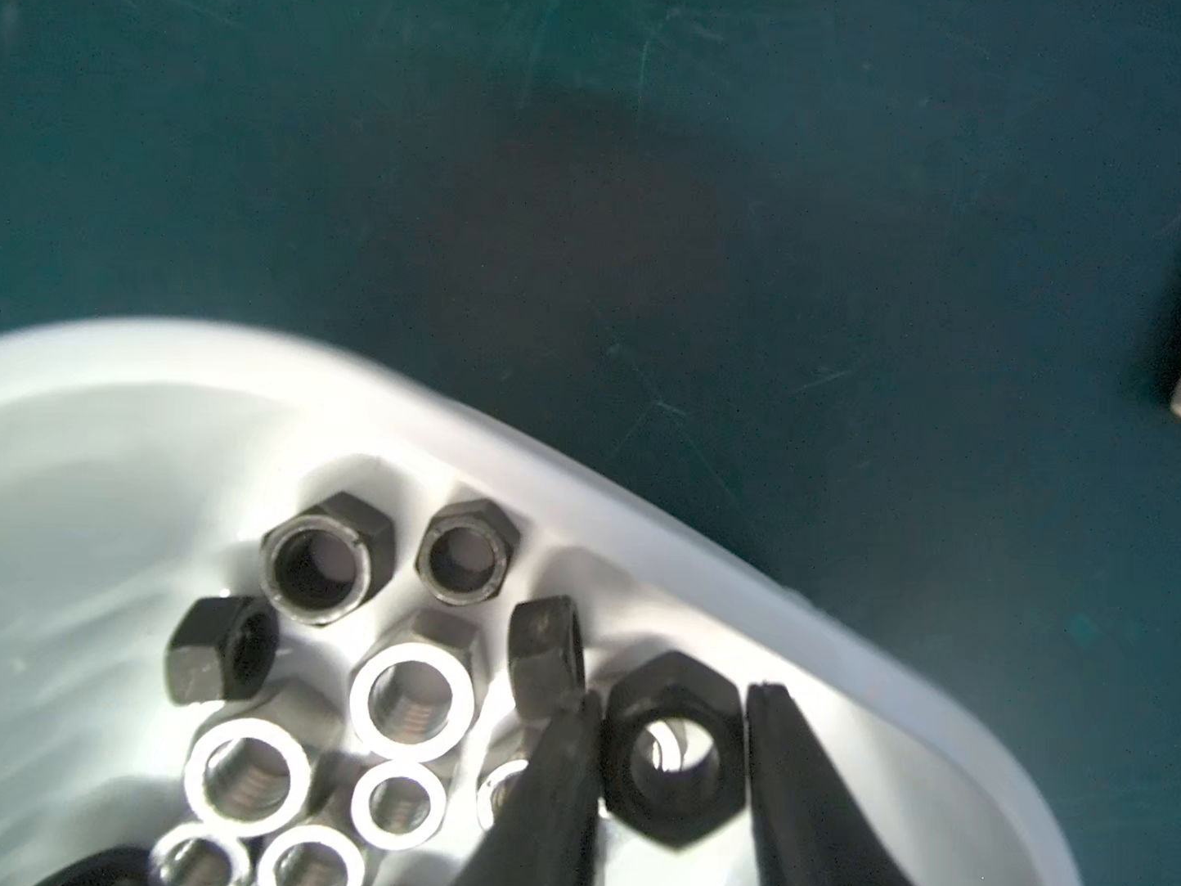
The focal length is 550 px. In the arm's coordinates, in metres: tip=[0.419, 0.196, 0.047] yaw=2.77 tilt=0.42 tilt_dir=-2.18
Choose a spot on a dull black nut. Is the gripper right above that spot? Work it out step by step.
Dull black nut: at (541, 632)
Where the gripper would land: (688, 750)
Offset right in the picture ≈ -0.026 m
Offset up in the picture ≈ 0.014 m
Picture right, in the arm's axes = (cos(yaw), sin(yaw)) = (cos(2.77), sin(2.77)) = (-0.932, 0.363)
Picture up, in the arm's axes = (-sin(yaw), cos(yaw)) = (-0.363, -0.932)
Move = offset right × picture right + offset up × picture up = -0.026 × (-0.932, 0.363) + 0.014 × (-0.363, -0.932) = (0.019, -0.022) m
New position = tip + move = (0.419, 0.196) + (0.019, -0.022) = (0.438, 0.174) m
Distance to move = √(0.019² + (-0.022)²) = 0.029 m
Lined up (within 0.02 m)? 0.029 ≥ 0.02, so no
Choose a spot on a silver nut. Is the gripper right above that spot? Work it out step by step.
Silver nut: at (410, 694)
Where the gripper would land: (688, 750)
Offset right in the picture ≈ -0.056 m
Offset up in the picture ≈ -0.003 m
Picture right, in the arm's axes = (cos(yaw), sin(yaw)) = (cos(2.77), sin(2.77)) = (-0.932, 0.363)
Picture up, in the arm's axes = (-sin(yaw), cos(yaw)) = (-0.363, -0.932)
Move = offset right × picture right + offset up × picture up = -0.056 × (-0.932, 0.363) + (-0.003) × (-0.363, -0.932) = (0.053, -0.018) m
New position = tip + move = (0.419, 0.196) + (0.053, -0.018) = (0.472, 0.178) m
Distance to move = √(0.053² + (-0.018)²) = 0.056 m
Lined up (within 0.02 m)? 0.056 ≥ 0.02, so no
